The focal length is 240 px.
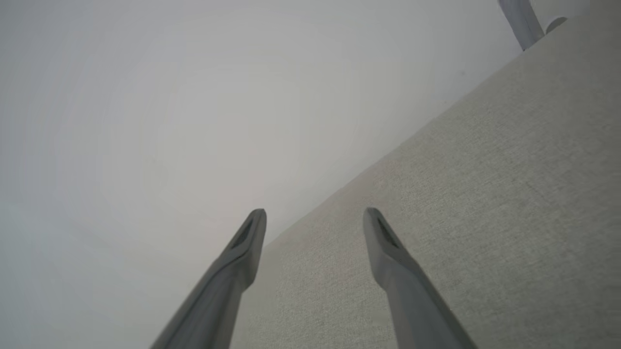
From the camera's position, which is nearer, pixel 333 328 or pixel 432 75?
pixel 333 328

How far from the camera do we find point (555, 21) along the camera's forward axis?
0.430 meters

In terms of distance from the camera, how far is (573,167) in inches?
6.59

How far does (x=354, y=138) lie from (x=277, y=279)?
0.334 m

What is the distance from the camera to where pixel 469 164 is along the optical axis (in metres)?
0.243

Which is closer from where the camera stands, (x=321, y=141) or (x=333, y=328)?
(x=333, y=328)

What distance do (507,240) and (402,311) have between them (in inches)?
6.45

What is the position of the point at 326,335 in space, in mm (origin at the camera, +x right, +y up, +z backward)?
(18, -170, -248)

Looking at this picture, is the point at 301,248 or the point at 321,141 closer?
the point at 301,248

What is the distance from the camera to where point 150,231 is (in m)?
0.748

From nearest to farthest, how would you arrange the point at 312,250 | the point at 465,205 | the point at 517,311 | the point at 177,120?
the point at 517,311
the point at 465,205
the point at 312,250
the point at 177,120

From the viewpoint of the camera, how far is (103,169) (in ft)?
2.123

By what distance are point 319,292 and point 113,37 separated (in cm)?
61.3

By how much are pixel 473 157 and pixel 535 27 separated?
1.379 feet

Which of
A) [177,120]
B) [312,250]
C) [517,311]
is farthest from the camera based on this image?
[177,120]

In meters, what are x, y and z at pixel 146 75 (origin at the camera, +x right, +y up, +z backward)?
(-0.349, 0.211, -0.508)

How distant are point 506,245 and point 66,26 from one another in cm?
77.8

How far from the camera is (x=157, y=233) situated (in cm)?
75.0

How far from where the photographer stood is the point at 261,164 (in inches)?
23.66

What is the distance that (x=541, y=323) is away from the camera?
135mm

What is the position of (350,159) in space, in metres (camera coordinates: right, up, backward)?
(0.100, 0.034, -0.575)

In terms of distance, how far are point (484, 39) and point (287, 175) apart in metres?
0.487

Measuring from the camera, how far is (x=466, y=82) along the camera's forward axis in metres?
0.463
